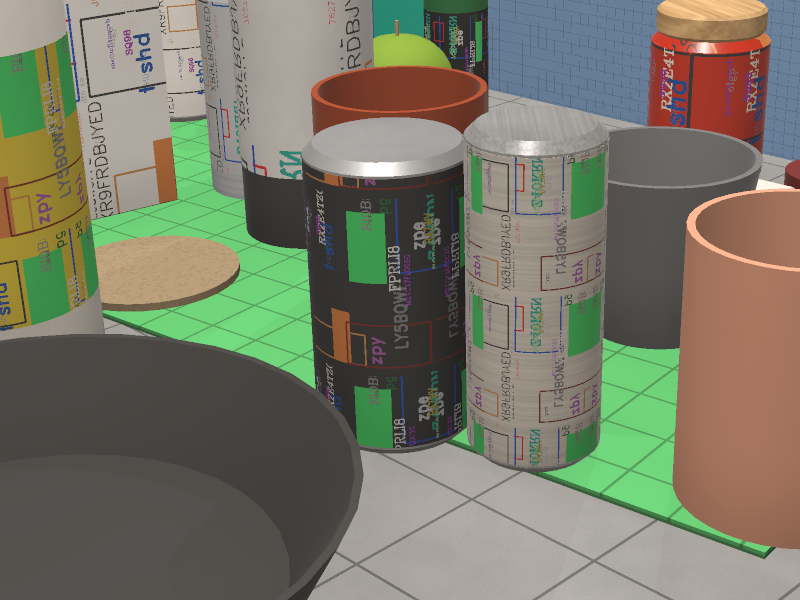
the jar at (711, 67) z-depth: 80.9 cm
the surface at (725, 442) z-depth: 49.4 cm
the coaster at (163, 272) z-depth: 73.8 cm
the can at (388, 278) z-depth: 53.2 cm
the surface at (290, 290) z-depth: 72.1 cm
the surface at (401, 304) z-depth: 53.6 cm
